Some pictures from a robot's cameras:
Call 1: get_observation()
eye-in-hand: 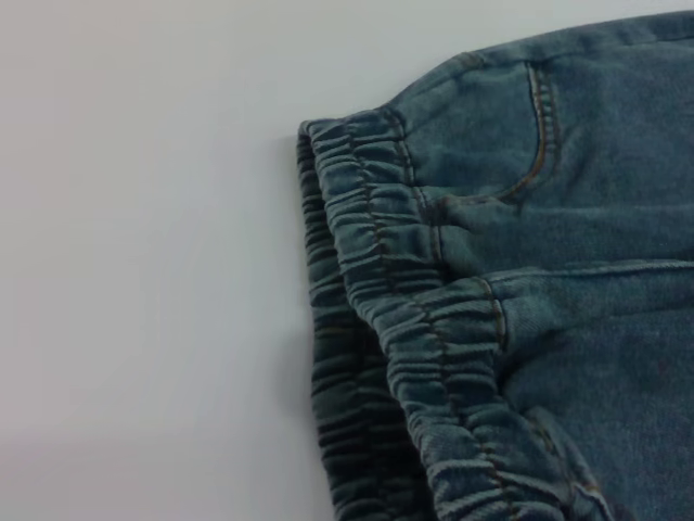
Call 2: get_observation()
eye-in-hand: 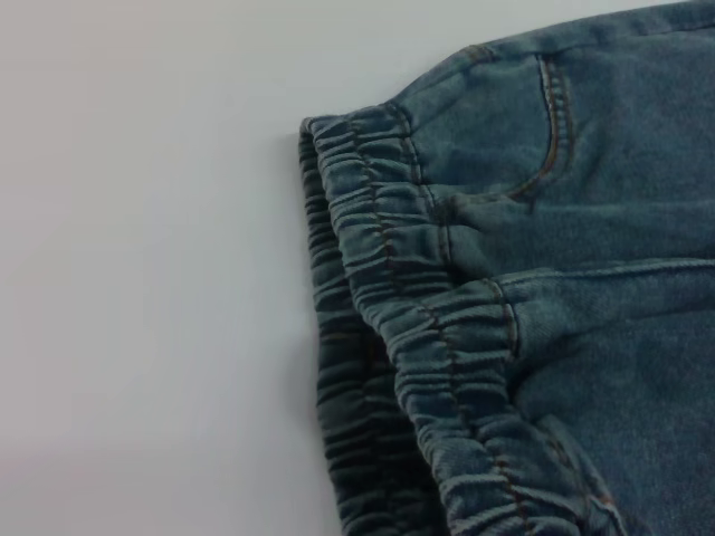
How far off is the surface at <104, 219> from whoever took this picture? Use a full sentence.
The camera sees the surface at <104, 219> at a depth of 32.7 centimetres.
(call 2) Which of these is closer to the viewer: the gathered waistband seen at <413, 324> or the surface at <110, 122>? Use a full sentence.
Measured from the camera, the closer of the gathered waistband seen at <413, 324> and the surface at <110, 122> is the gathered waistband seen at <413, 324>.
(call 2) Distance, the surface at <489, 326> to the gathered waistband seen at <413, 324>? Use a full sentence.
The straight-line distance between the surface at <489, 326> and the gathered waistband seen at <413, 324> is 2.9 centimetres.
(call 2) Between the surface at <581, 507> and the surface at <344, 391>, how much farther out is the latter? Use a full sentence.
Subtracting the depth of the surface at <581, 507> from that of the surface at <344, 391> gives 3.7 centimetres.
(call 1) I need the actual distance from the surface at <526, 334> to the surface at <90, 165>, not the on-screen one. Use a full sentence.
Measured point to point, the surface at <526, 334> and the surface at <90, 165> are 23.5 centimetres apart.
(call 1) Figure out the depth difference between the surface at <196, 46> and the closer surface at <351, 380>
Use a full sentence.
The depth gap between the surface at <351, 380> and the farther surface at <196, 46> is 11.0 centimetres.
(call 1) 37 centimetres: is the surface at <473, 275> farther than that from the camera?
No
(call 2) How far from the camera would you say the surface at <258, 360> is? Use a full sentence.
The depth of the surface at <258, 360> is 29.0 centimetres.
